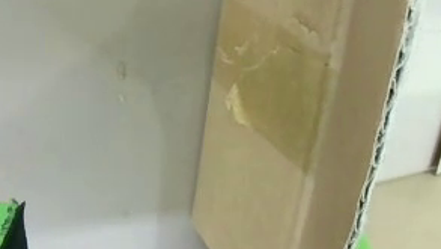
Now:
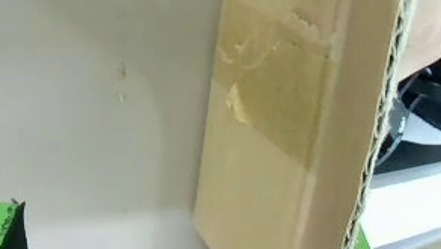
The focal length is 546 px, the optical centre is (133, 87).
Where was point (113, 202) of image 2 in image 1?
[113, 204]
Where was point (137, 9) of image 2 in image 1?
[137, 11]
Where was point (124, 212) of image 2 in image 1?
[124, 213]
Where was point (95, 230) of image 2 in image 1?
[95, 231]
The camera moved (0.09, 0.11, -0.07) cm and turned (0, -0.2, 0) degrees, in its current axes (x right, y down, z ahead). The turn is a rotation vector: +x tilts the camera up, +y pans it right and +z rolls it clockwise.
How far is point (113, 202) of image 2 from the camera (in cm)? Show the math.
Match in image 1: (113, 204)
Lens distortion: small
Corrected for the turn = (113, 204) rotated by (0, 0.2, 0) degrees = (115, 204)
Disparity in x = 115 - 113 = 2 px, too small to triangulate
Depth by eye ≈ 31.6 cm
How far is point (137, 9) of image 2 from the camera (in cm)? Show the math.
Match in image 1: (137, 11)
Lens distortion: small
Corrected for the turn = (137, 11) rotated by (0, 0.2, 0) degrees = (139, 11)
Disparity in x = 139 - 137 = 2 px, too small to triangulate
Depth by eye ≈ 27.5 cm
